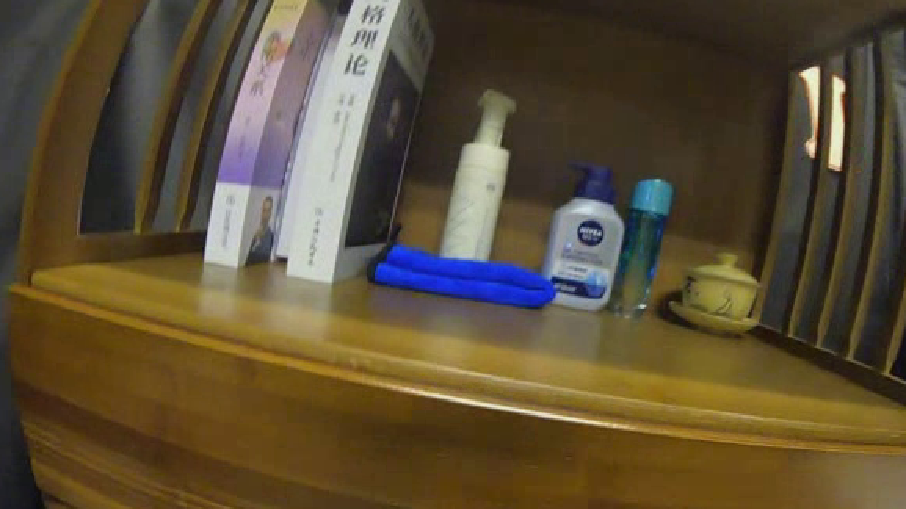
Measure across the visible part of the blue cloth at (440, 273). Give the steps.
Real span ~ 13.2 cm
Endpoints: (377, 263), (553, 292)
Apparent span = sqrt((553 - 377)**2 + (292 - 263)**2) = 178 px
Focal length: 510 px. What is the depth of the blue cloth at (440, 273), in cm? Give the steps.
Distance from the camera = focal length * real span / apparent span = 510 * 13.2 / 178 = 37.8 cm
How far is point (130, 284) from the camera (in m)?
0.213
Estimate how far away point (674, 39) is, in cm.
47.3
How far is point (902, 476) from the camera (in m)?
0.195
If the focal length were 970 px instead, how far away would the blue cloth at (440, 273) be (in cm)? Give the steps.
Distance from the camera = focal length * real span / apparent span = 970 * 13.2 / 178 = 71.9 cm
